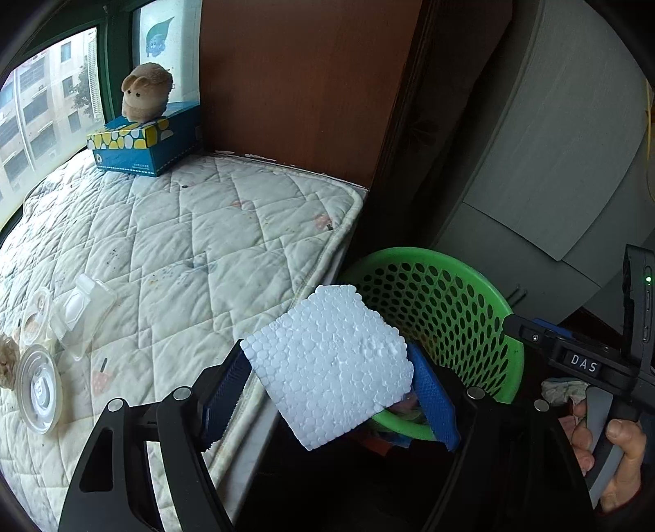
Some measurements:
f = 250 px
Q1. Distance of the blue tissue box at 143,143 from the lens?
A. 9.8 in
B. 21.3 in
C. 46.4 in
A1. A

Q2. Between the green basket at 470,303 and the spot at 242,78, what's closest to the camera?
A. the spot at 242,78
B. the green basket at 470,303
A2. A

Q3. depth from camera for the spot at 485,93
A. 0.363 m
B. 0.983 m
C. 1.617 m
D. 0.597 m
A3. A

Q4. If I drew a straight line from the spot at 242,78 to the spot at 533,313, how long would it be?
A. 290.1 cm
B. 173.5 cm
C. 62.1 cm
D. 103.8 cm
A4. D

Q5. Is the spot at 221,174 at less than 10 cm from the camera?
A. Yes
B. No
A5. B

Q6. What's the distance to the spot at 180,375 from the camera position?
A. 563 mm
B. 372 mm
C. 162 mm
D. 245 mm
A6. C

